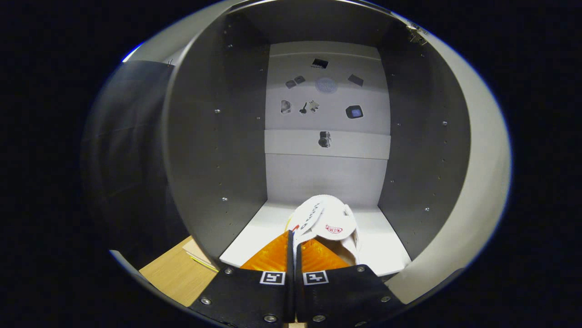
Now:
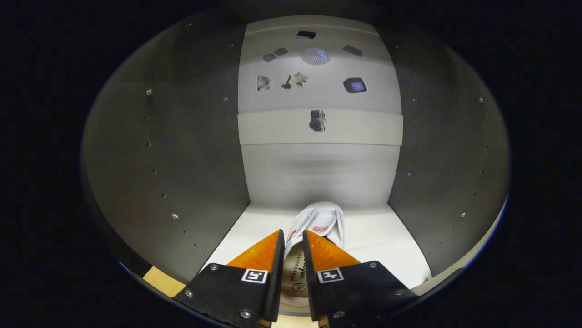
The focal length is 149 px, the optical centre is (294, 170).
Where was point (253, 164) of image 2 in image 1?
[273, 169]
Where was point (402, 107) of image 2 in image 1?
[390, 128]
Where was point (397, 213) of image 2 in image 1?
[383, 212]
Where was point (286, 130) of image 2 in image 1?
[301, 144]
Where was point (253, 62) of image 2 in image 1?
[277, 87]
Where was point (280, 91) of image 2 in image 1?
[298, 114]
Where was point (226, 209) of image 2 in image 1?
[250, 203]
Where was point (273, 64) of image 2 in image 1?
[294, 91]
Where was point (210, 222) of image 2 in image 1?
[240, 210]
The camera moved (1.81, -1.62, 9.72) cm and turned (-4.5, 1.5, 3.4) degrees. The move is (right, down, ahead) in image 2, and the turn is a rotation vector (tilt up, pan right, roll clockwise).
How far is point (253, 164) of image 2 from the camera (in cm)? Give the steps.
Same point in image 1: (273, 169)
Lens distortion: small
Corrected for the turn = (273, 169) rotated by (4.5, -1.5, -3.4) degrees = (269, 159)
Shift in x = 269 - 253 = 16 px
Pixels from centre = 269 - 294 = -25 px
Depth = (focal length · move right - pixels from centre · move ahead) / shift = (149 · 1.81 - (-25) · 9.72) / 16 = (269.69 - (-243)) / 16 = 512.69 / 16 = 32.0 cm
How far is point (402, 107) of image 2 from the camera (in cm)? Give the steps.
Same point in image 1: (390, 128)
Lens distortion: too large to triangulate
Depth ≈ 22.1 cm
